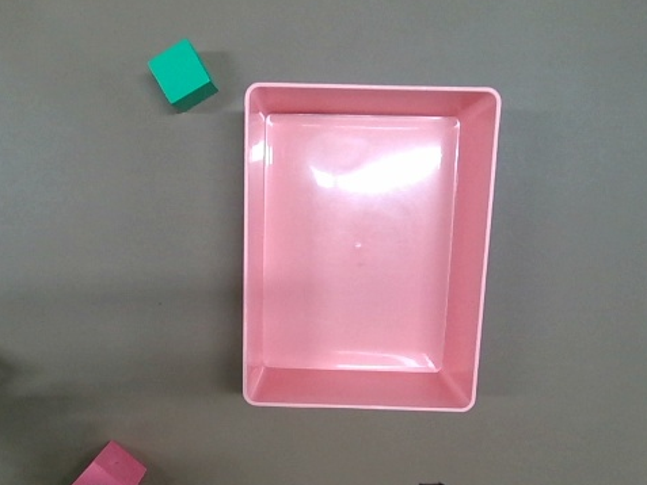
To slide the green cube at pixel (182, 76) toward the centre of the photo, which side of it should you push on, left or right?

left

Turned upside down by a half turn, would the image show the green cube at pixel (182, 76) in its right half?

yes

